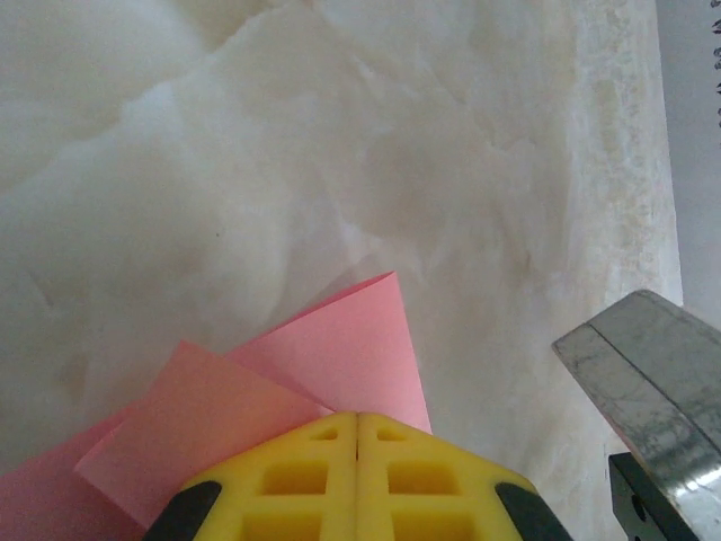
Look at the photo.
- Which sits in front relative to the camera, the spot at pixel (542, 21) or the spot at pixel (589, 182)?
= spot at pixel (542, 21)
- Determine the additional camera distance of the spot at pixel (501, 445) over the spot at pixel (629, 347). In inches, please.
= 3.1
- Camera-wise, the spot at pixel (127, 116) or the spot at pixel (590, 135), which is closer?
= spot at pixel (127, 116)
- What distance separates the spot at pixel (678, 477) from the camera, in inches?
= 2.4
